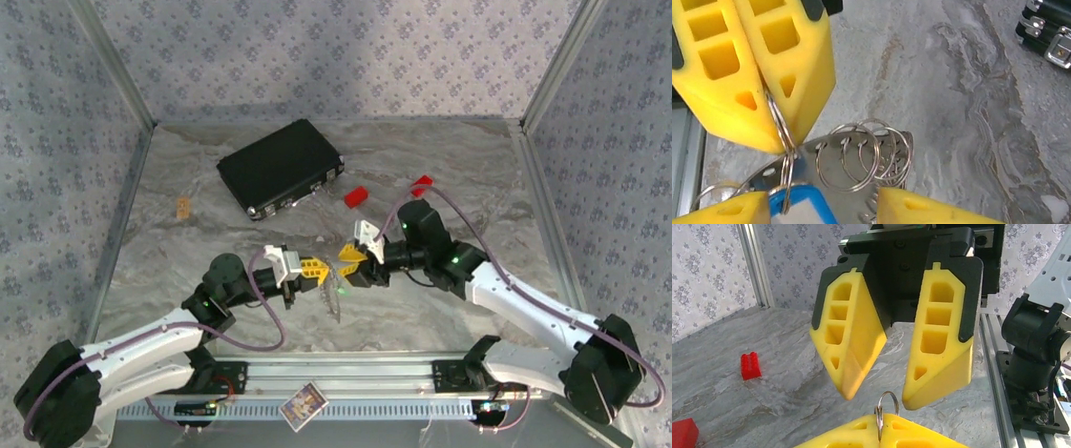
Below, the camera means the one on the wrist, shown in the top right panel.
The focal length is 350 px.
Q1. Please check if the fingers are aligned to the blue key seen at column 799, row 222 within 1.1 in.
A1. yes

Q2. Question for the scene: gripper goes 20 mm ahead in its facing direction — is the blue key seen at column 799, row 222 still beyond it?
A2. no

